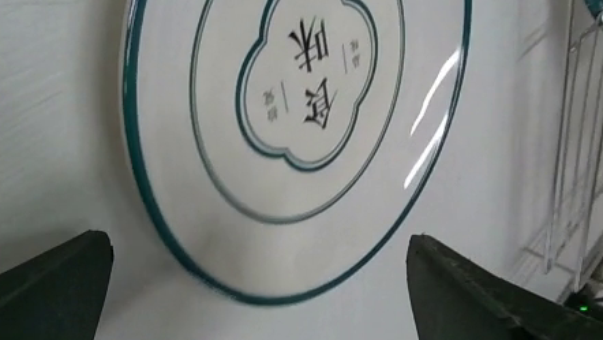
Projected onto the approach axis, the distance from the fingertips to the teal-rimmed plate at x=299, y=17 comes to 8.6 centimetres.
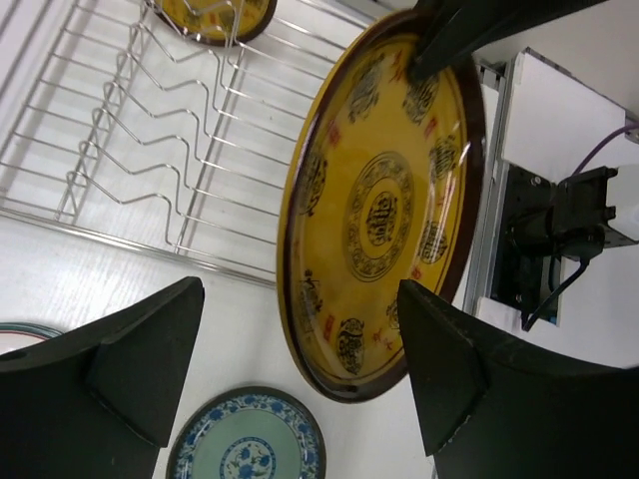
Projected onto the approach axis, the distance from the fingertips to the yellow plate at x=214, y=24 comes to 37.4 centimetres.
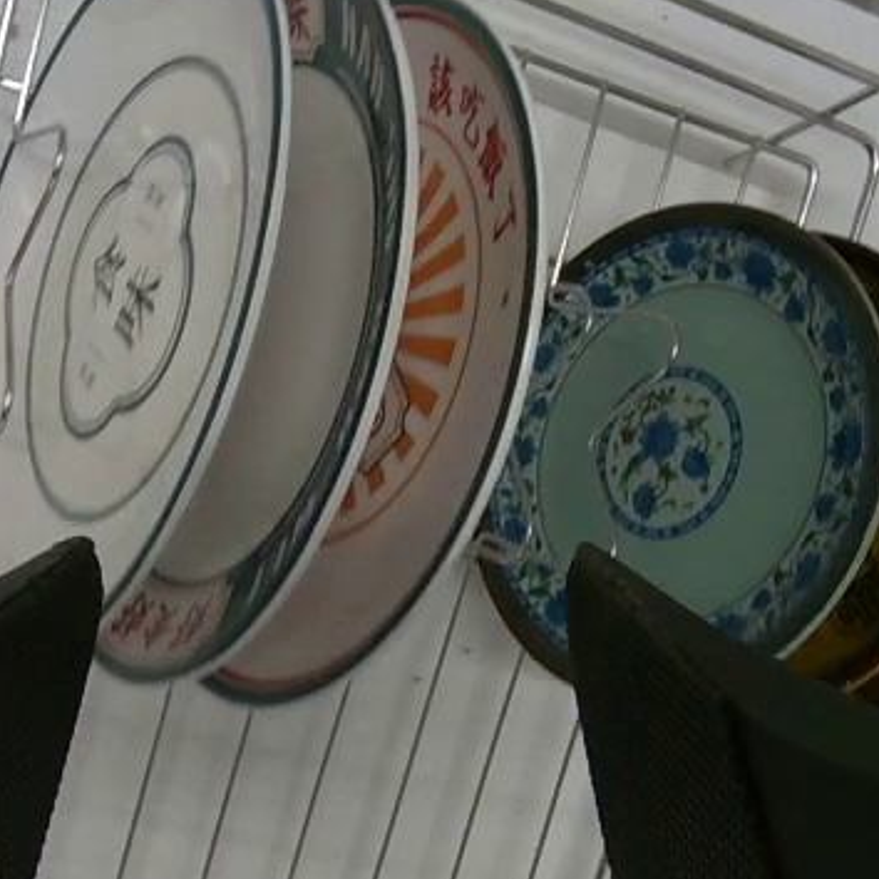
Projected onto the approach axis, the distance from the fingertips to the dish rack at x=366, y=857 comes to 3.6 centimetres.
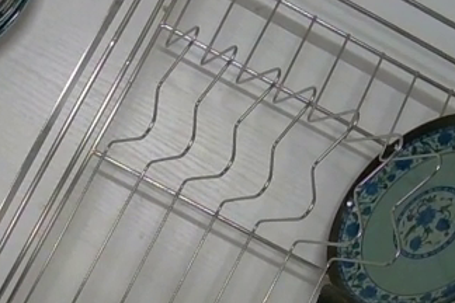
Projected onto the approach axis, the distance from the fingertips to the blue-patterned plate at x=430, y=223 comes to 15.1 centimetres.
